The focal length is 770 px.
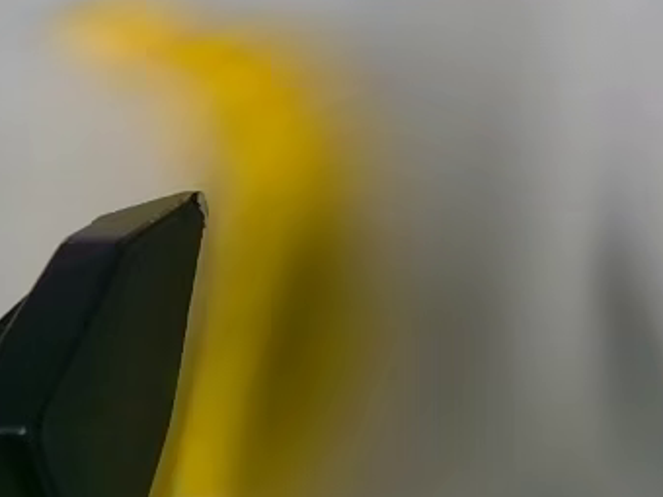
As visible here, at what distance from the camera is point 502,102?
16.1 centimetres

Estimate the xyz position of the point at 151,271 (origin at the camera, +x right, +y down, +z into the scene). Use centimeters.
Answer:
(-1.9, 0.2, 8.4)

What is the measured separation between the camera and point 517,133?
0.158m

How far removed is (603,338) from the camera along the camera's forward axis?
0.136 m

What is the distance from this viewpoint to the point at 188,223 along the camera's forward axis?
99 millimetres

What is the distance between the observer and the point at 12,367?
6.8 cm

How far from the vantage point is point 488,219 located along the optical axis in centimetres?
14.8

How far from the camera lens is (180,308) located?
96mm

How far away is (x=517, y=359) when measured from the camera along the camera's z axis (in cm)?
13.4

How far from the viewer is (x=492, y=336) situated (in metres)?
0.137
